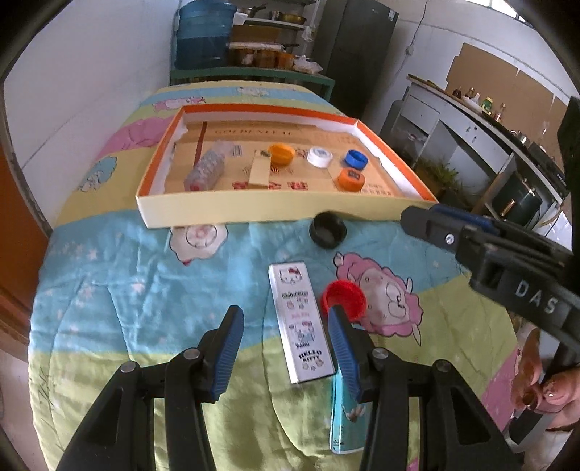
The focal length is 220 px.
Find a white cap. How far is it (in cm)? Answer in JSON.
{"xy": [319, 156], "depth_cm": 23.6}
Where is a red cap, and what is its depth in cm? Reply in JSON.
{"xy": [345, 293], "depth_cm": 14.7}
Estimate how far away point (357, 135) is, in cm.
33.8
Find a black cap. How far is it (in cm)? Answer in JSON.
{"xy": [327, 228], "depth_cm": 17.3}
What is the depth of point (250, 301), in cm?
13.7
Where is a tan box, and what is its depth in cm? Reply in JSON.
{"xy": [172, 159], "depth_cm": 20.7}
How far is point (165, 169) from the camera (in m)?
0.192
